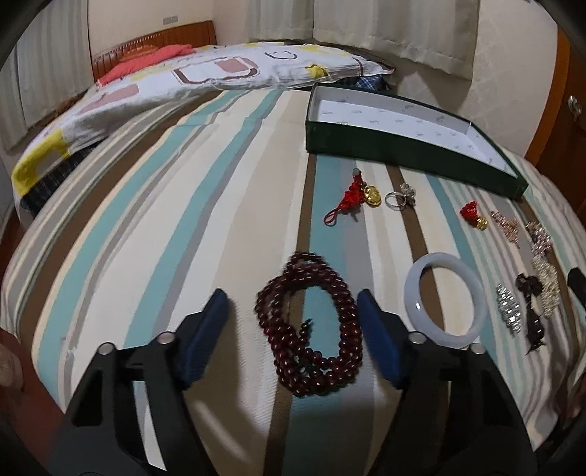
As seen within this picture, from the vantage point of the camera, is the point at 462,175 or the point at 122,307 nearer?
the point at 122,307

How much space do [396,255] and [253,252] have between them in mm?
97

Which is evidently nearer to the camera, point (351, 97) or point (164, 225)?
point (164, 225)

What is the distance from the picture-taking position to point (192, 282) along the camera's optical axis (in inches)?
5.02

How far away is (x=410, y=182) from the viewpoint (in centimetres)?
20.0

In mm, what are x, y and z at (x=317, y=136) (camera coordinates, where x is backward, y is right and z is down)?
(-209, 25, -99)

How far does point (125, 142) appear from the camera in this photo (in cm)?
27.0

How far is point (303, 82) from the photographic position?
0.621 meters

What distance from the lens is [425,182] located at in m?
0.204

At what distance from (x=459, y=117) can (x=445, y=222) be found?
335 mm

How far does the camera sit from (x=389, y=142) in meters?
0.199

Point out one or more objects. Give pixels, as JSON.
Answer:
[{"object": "silver clip", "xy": [509, 309]}, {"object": "dark red bead bracelet", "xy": [311, 326]}, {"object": "white bangle", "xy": [445, 300]}, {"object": "ring", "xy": [399, 196]}]

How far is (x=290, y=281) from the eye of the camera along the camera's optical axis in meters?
0.127

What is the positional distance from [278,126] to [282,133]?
0.020 metres

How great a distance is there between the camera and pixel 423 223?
0.541 ft

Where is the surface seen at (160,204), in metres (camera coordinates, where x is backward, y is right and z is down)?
(-0.171, -0.114, -0.027)

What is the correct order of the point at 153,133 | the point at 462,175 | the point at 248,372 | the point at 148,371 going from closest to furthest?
the point at 148,371
the point at 248,372
the point at 462,175
the point at 153,133

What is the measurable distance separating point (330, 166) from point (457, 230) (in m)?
0.135
